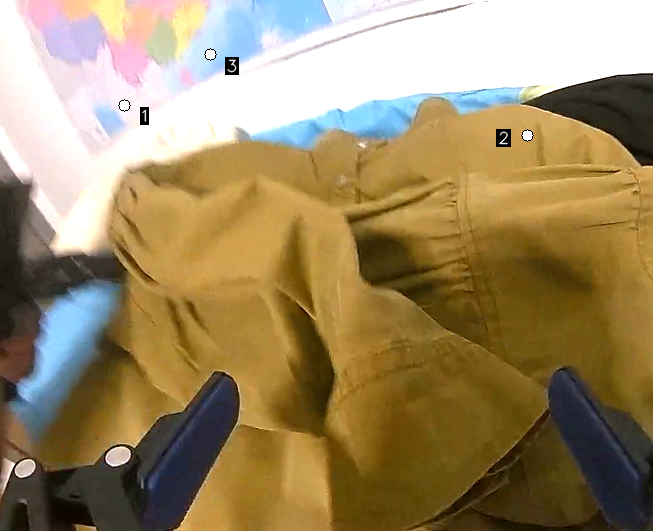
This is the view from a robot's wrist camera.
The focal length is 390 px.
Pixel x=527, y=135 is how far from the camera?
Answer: about 248 millimetres
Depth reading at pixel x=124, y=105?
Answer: about 665 millimetres
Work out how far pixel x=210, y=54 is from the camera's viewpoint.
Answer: about 511 millimetres
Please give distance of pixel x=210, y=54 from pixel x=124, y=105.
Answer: about 282 millimetres
